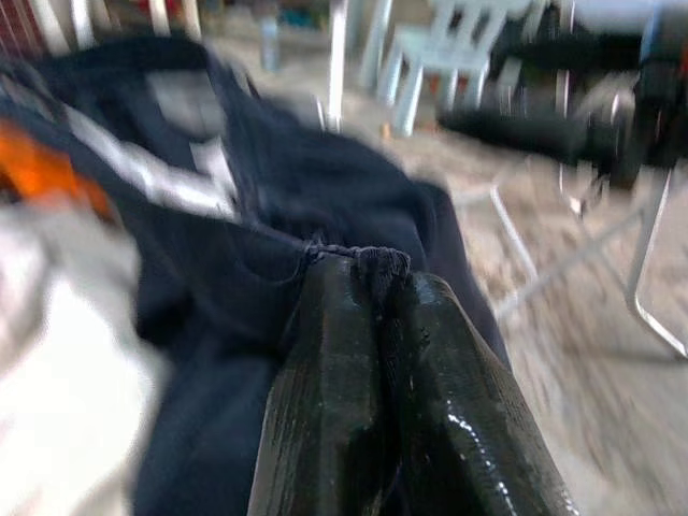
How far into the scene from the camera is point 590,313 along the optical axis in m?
1.081

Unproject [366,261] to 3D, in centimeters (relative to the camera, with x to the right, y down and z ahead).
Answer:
(0.4, 0.1, 8.6)

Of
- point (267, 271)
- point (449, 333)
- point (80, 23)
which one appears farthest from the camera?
point (80, 23)

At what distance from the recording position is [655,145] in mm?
156

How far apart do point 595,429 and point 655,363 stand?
0.268 metres

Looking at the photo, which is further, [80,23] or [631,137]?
[80,23]

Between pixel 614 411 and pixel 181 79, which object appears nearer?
pixel 181 79

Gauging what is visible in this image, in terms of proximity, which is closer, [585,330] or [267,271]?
[267,271]

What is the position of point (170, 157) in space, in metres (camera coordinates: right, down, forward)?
(-0.091, -0.051, 0.224)

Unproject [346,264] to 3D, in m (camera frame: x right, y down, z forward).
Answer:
(0.000, 0.002, 0.086)

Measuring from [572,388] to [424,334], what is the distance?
1.022 meters

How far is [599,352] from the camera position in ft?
3.295

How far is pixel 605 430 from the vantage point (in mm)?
881

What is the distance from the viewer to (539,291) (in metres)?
1.106

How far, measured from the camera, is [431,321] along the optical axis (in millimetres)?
67

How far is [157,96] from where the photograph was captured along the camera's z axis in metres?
0.254

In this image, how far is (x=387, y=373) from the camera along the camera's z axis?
0.222 feet

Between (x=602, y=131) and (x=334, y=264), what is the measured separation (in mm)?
133

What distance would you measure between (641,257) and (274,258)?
97.1 cm

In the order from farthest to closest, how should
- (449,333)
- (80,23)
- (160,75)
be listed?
(80,23) → (160,75) → (449,333)

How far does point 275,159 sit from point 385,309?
137mm

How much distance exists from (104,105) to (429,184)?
0.616 ft

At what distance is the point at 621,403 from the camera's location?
3.035ft
